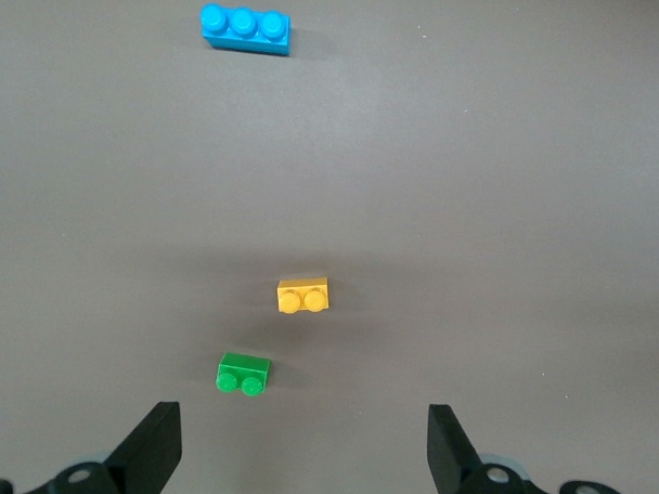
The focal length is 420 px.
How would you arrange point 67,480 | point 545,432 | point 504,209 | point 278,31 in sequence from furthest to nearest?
point 545,432 > point 504,209 > point 278,31 > point 67,480

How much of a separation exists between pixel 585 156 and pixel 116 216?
60.4 centimetres

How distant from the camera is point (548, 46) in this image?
20.12 inches

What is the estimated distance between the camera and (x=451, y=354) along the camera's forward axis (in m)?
0.58

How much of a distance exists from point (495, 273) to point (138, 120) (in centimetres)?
49.5

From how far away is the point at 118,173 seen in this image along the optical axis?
0.52m

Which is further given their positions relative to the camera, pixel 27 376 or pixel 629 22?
pixel 27 376

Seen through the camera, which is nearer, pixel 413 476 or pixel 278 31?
pixel 278 31

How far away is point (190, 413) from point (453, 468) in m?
0.55

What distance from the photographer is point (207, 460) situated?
59.7 centimetres

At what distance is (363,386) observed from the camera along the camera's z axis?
1.912ft

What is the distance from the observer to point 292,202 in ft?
1.76

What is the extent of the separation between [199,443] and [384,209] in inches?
16.48

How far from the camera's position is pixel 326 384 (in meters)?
0.58

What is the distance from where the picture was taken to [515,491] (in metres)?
0.10

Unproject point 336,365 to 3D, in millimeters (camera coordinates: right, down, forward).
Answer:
(10, 164, 576)

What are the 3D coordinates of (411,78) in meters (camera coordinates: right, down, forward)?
(0.100, -0.205, 0.513)

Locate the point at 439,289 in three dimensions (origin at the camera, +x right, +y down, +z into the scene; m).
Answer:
(0.148, 0.058, 0.561)

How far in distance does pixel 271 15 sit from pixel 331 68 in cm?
9.3

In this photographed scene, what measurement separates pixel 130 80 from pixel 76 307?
0.977 ft

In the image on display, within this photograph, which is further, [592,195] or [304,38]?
[592,195]

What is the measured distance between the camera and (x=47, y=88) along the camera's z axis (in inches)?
19.78

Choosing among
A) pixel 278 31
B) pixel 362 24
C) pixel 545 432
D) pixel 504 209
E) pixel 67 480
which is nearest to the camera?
pixel 67 480
